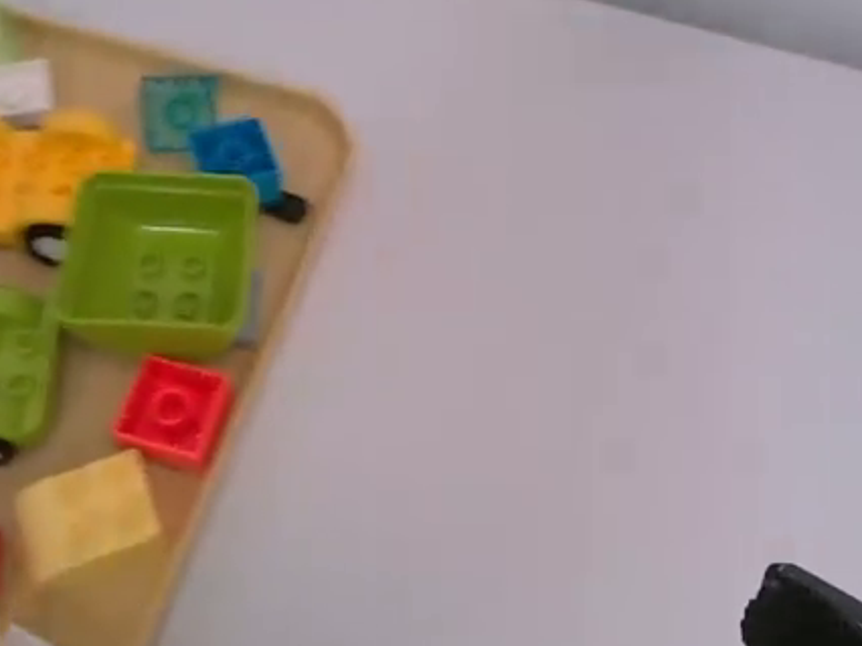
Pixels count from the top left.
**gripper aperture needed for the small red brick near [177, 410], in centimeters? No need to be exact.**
3

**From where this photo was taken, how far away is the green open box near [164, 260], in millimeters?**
303

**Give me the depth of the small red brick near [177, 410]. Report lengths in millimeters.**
279

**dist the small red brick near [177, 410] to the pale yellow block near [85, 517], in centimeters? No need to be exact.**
5

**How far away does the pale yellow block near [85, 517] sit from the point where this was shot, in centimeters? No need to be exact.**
26

